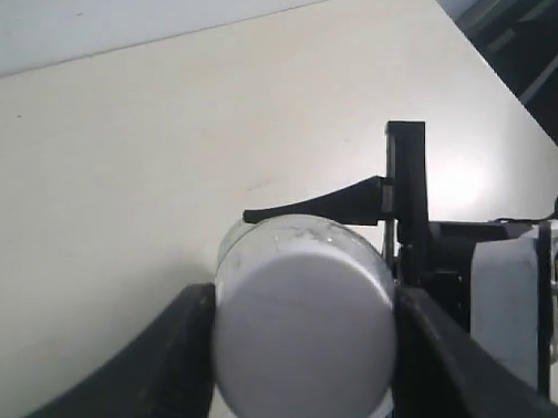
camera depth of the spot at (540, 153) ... 709 mm.
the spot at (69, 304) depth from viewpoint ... 312 mm.
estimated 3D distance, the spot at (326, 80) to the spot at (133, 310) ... 308 mm.
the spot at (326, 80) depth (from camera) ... 535 mm.
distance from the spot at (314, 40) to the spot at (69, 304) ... 369 mm.
